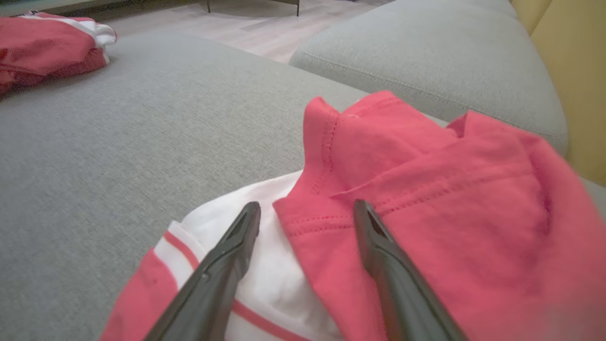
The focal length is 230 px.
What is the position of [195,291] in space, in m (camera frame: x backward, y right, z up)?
(-0.065, -0.030, -0.029)

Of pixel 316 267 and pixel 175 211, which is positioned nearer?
pixel 316 267

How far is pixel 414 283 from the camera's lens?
0.07 meters

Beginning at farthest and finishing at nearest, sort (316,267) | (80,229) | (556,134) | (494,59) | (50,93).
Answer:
(494,59) → (556,134) → (50,93) → (80,229) → (316,267)

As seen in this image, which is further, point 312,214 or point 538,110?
point 538,110

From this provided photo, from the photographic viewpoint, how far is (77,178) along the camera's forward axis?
0.522 feet

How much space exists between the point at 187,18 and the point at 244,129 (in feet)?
6.87

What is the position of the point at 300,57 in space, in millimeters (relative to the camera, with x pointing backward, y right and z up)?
(-487, -6, 278)

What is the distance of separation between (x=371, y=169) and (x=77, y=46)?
33.6 centimetres

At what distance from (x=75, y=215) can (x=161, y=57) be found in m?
0.26

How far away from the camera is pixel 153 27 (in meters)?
1.51

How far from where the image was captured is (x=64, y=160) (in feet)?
0.56

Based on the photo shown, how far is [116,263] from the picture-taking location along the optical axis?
0.404 ft

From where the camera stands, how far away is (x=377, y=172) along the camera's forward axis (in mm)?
104

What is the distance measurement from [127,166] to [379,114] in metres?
0.18

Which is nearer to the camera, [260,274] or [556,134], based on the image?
[260,274]

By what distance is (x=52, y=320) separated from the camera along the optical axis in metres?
0.11

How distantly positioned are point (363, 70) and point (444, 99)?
0.502 ft

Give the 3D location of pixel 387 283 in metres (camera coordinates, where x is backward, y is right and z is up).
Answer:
(-0.069, 0.025, -0.028)

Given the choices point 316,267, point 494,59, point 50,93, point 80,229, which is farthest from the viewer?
point 494,59

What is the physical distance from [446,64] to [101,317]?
0.56m

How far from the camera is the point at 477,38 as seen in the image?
0.53 metres

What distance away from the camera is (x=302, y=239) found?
0.10 metres
